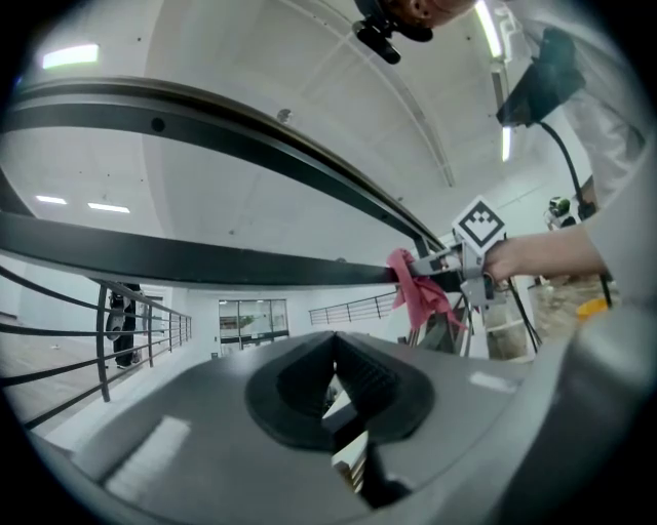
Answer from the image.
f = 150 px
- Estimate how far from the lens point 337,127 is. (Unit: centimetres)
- The camera is 202.0 centimetres from point 337,127.
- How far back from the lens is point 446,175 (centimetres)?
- 303.2 centimetres from the camera.
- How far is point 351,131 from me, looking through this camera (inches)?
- About 83.6 inches from the camera.
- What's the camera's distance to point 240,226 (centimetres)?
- Roughly 330.9 centimetres.
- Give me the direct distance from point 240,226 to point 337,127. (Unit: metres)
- About 2.862 metres.
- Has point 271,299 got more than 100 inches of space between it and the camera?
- Yes.
